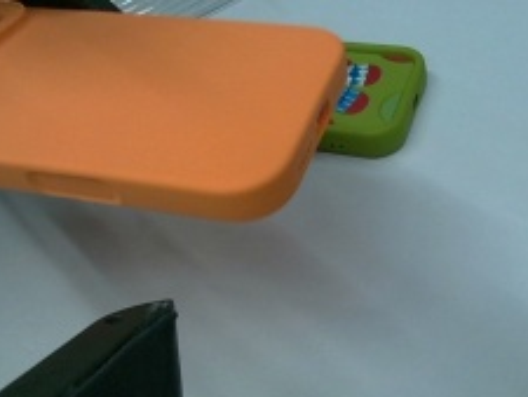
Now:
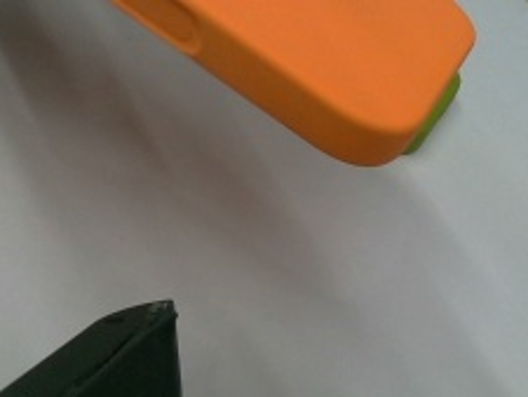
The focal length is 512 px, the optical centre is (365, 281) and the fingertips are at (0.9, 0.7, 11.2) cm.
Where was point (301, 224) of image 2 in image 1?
[315, 257]
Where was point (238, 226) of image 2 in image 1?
[265, 282]
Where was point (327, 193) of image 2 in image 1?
[331, 220]
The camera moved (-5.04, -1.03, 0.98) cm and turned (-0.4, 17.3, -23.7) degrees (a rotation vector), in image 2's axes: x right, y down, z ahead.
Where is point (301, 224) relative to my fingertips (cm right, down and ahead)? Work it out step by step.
Same point in image 1: (315, 257)
Lens distortion: small
With the camera's turn undone = (315, 257) rotated by (0.4, -17.3, 23.7) degrees = (170, 199)
Shift in x = 170 - 301 = -131 px
Pixels from centre = 170 - 365 = -195 px
Depth = (focal length * move right - pixels from centre * move ahead) / shift = (512 * (-5.04) - (-195) * 0.98) / (-131) = (-2580.48 - (-191.1)) / (-131) = -2389.38 / (-131) = 18.2 cm
Right of the camera = (x - centre x) * depth / focal length = (301 - 365) * 18.2 / 512 = -2.3 cm
Down from the camera = (y - centre y) * depth / focal length = (224 - 281) * 18.2 / 512 = -2.0 cm
From the fingertips = (right, down, depth) - fingertips = (-2.3, -2.0, 18.2) - (0.9, 0.7, 11.2) = (-3.2, -2.7, 7.0) cm
Between the fingers? no
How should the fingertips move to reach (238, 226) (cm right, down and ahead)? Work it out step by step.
Same point in image 1: (265, 282)
Lens distortion: small
With the camera's turn undone = (265, 282) rotated by (0.4, -17.3, 23.7) degrees = (104, 199)
Shift in x = 104 - 238 = -134 px
Pixels from centre = 104 - 365 = -261 px
Depth = (focal length * move right - pixels from centre * move ahead) / shift = (512 * (-5.04) - (-261) * 0.98) / (-134) = (-2580.48 - (-255.78)) / (-134) = -2324.7 / (-134) = 17.3 cm
Right of the camera = (x - centre x) * depth / focal length = (238 - 365) * 17.3 / 512 = -4.3 cm
Down from the camera = (y - centre y) * depth / focal length = (226 - 281) * 17.3 / 512 = -1.9 cm
From the fingertips = (right, down, depth) - fingertips = (-4.3, -1.9, 17.3) - (0.9, 0.7, 11.2) = (-5.2, -2.6, 6.1) cm
Between the fingers? no
